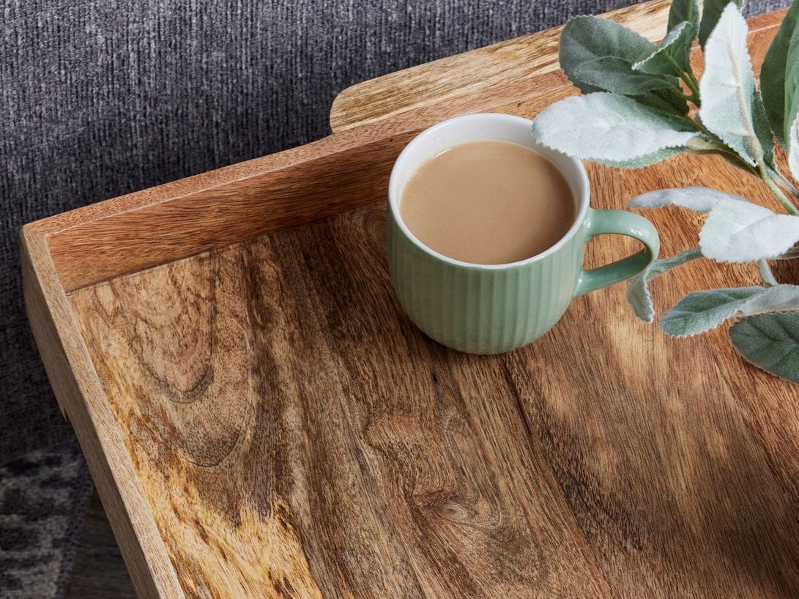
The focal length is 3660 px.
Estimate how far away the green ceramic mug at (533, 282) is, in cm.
155.5
